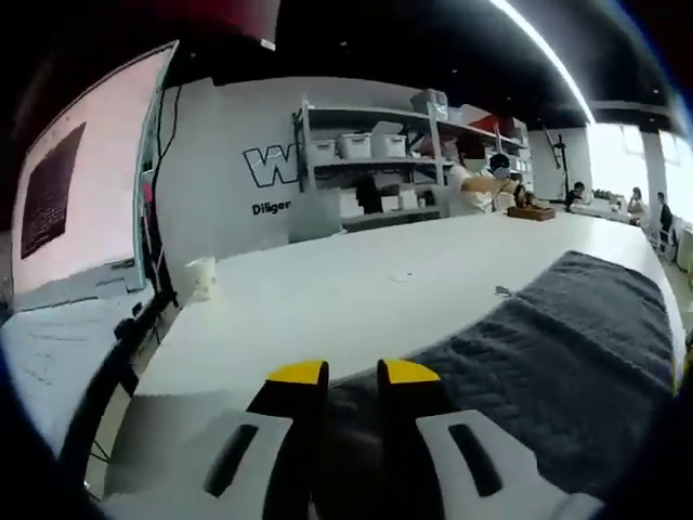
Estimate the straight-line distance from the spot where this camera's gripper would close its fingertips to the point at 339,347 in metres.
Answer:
0.144

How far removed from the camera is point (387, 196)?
2.602 m

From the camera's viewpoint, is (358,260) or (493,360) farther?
(358,260)

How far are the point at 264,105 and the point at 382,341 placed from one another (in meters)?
2.905

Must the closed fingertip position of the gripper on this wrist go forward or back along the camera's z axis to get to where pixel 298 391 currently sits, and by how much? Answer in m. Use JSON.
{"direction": "back", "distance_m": 0.044}

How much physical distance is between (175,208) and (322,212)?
1.782 m

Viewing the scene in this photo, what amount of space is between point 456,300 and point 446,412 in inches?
11.51

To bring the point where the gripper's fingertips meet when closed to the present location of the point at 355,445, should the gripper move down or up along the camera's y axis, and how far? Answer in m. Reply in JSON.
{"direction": "down", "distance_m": 0.083}

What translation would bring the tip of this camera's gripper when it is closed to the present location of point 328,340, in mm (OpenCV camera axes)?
(-24, 50, 148)

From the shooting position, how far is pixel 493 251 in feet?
1.740

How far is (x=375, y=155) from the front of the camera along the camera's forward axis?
2.187m

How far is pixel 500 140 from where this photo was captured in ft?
9.138

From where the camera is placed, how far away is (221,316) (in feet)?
1.165

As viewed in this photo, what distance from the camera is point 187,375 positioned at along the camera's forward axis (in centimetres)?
20.1

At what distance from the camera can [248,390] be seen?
190mm

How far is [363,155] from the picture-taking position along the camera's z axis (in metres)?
2.087

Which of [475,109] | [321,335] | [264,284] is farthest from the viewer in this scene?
[475,109]

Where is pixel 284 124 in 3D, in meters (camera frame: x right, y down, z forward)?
(-0.776, -1.598, 2.272)

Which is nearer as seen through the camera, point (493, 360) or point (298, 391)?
point (298, 391)

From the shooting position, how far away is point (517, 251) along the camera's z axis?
50.6 cm

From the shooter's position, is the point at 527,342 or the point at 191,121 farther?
the point at 191,121

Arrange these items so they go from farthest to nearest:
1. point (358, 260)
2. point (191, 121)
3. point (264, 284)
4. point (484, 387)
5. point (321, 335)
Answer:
point (191, 121) → point (358, 260) → point (264, 284) → point (321, 335) → point (484, 387)

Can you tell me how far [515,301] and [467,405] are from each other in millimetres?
207

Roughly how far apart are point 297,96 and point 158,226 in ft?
7.521

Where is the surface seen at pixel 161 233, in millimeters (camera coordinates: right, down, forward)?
(-2216, -315, 2008)

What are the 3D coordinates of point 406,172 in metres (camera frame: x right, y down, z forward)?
(0.767, -1.191, 2.903)

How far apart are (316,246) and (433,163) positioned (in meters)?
2.125
